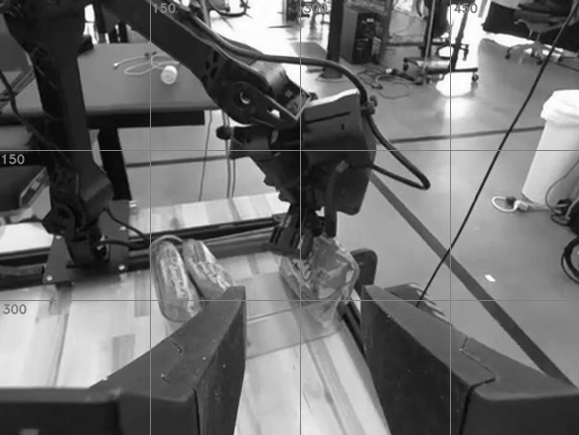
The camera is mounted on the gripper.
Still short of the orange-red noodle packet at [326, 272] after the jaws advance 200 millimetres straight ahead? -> Yes.
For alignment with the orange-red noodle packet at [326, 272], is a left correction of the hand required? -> No.
